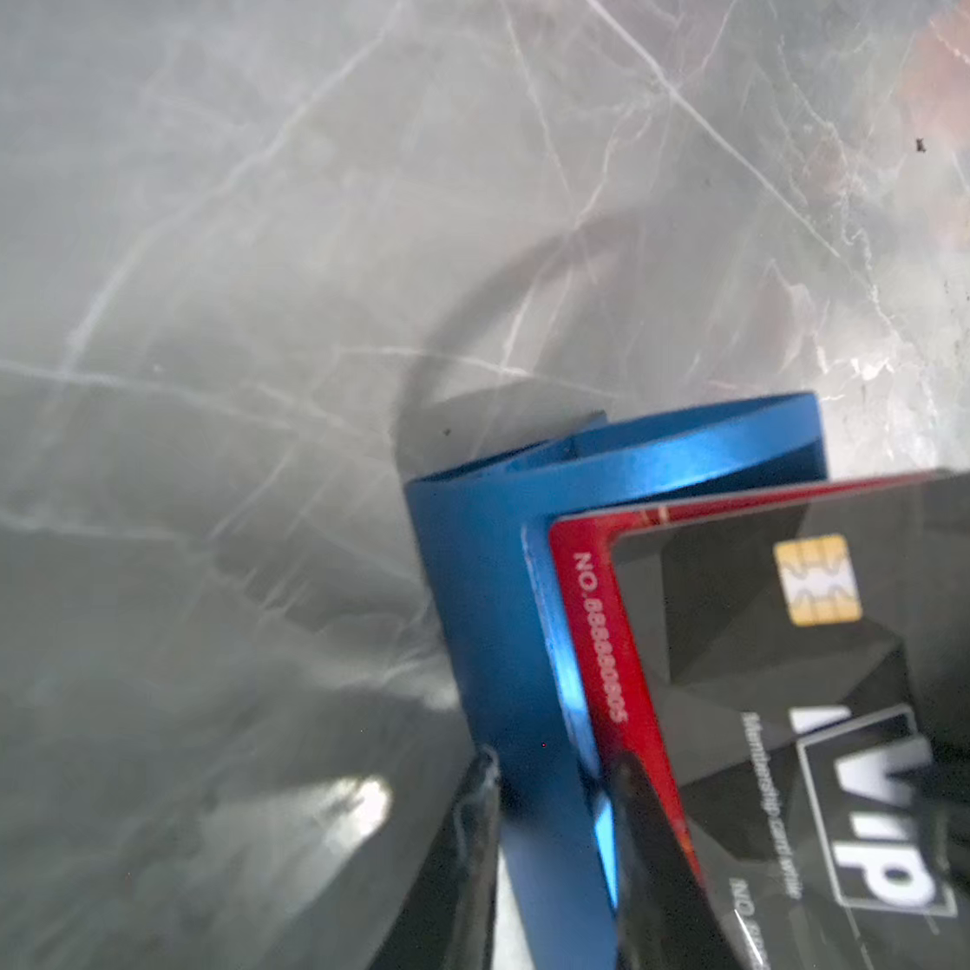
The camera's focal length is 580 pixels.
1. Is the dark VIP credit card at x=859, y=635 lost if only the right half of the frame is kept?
no
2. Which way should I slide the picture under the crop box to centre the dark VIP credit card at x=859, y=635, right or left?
left
